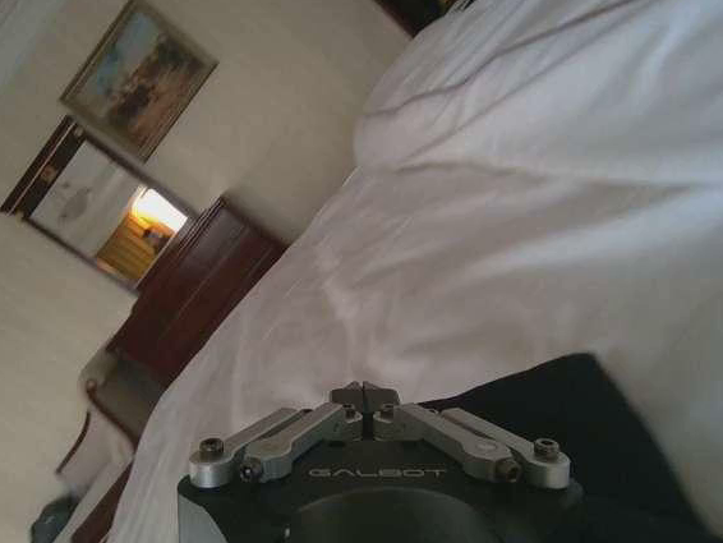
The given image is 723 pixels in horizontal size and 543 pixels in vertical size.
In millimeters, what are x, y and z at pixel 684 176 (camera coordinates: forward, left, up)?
(346, -216, 63)

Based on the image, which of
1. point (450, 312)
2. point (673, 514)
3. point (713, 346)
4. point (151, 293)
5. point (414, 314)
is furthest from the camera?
point (151, 293)

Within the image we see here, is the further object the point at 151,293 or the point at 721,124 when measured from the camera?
the point at 151,293

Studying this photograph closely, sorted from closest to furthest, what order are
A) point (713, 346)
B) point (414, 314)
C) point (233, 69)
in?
1. point (713, 346)
2. point (414, 314)
3. point (233, 69)

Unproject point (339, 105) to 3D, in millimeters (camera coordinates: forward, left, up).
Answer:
(3388, 153, 1119)

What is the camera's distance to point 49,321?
10.735 feet

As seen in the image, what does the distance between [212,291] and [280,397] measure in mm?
2428

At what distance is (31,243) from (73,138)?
746mm

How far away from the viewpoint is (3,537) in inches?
136.90

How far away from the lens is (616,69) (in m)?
0.400

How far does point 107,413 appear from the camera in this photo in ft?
8.950

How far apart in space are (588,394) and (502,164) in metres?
0.374

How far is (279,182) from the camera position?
3.407m

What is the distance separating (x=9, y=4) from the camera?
2.845 m

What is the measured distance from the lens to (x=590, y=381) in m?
0.305

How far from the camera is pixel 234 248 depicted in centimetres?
297.8

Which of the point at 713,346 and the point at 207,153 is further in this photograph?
the point at 207,153

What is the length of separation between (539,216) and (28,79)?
352.3cm

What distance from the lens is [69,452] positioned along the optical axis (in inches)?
134.84

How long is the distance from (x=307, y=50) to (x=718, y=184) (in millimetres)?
3317

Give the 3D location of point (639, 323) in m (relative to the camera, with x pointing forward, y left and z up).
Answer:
(0.312, -0.170, -0.032)

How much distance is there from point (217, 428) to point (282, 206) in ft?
8.874
